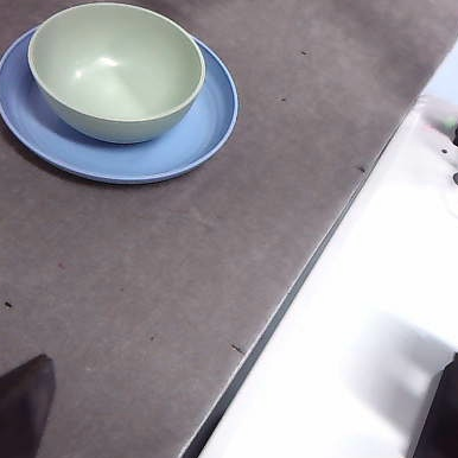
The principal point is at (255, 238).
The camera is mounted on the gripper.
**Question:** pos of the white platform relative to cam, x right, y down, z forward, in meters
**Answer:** 0.134, 0.037, 0.450

